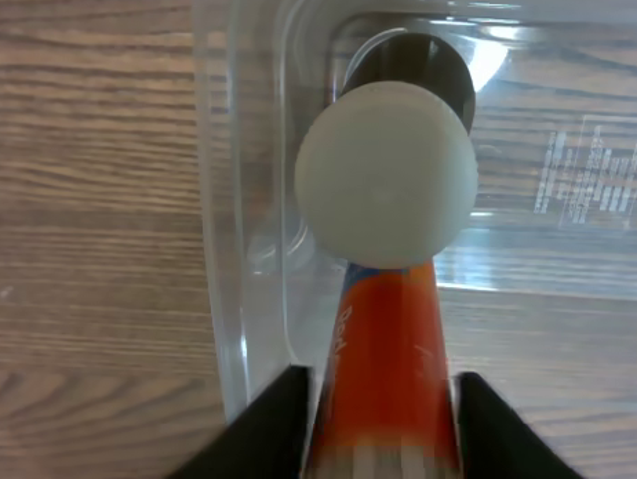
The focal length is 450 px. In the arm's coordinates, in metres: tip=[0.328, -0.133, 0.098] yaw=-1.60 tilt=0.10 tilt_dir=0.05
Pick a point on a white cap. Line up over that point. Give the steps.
White cap: pixel (385, 176)
Where the gripper would land: (381, 223)
Offset right in the picture ~ 0.001 m
Offset up in the picture ~ 0.049 m
Picture right, in the arm's axes = (cos(yaw), sin(yaw)) = (cos(-1.60), sin(-1.60)) = (-0.029, -1.000)
Picture up, in the arm's axes = (-sin(yaw), cos(yaw)) = (1.000, -0.029)
Move = offset right * picture right + offset up * picture up = 0.001 * (-0.029, -1.000) + 0.049 * (1.000, -0.029) = (0.049, -0.002) m
New position = tip + move = (0.328, -0.133) + (0.049, -0.002) = (0.377, -0.135) m
Length of the move = sqrt(0.049**2 + (-0.002)**2) = 0.049 m
Lined up already (within 0.02 m)? 0.049 >= 0.02, so no
